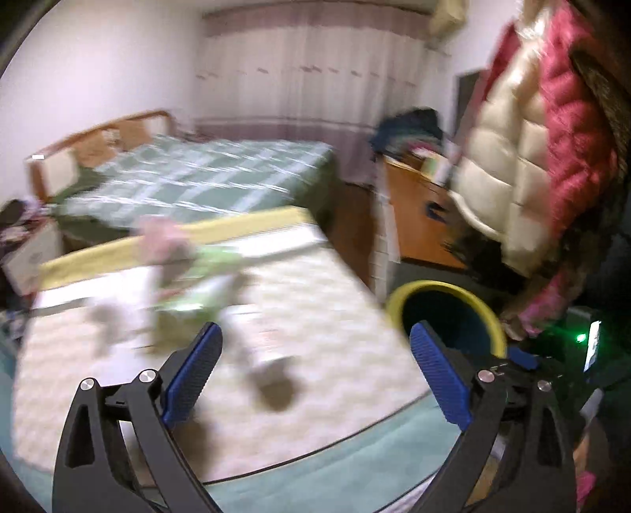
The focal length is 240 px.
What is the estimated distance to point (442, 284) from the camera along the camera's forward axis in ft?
1.442

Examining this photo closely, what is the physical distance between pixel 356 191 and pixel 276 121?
4.552 feet

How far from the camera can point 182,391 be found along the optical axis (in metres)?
0.067

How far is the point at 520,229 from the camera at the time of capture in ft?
1.086

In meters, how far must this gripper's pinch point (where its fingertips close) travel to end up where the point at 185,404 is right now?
0.080

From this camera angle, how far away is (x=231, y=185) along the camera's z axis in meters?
1.103

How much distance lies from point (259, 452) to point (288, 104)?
3244 mm

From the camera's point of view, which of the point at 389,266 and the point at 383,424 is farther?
the point at 389,266

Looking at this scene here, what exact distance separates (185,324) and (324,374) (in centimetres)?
15.6

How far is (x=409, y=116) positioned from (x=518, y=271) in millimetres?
2556

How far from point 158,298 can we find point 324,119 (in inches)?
118.15

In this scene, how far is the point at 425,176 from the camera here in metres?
1.609

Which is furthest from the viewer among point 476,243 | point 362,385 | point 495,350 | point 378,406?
point 476,243

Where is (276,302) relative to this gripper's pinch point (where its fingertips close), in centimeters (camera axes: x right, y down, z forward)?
(-4.9, 2.2, 18.7)

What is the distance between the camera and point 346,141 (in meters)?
2.702

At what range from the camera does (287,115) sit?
268.0 centimetres

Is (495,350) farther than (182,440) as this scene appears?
Yes

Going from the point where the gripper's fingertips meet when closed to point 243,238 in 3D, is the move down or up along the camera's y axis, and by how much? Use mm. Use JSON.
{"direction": "up", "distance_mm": 73}

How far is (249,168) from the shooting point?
1.356 meters

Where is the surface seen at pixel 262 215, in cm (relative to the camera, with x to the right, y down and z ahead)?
(-9.8, -8.7, 46.3)

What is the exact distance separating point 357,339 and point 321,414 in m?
0.105

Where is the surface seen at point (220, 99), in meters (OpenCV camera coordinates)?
(-1.277, -2.219, 2.636)

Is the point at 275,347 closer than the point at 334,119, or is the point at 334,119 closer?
the point at 275,347

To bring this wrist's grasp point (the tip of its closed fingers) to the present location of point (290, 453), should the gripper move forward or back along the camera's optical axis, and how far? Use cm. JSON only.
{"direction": "forward", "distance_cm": 3.5}

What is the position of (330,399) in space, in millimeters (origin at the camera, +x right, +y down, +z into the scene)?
(17, 141, 215)

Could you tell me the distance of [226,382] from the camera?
21.8 centimetres

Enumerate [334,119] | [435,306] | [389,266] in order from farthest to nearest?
[334,119] → [389,266] → [435,306]
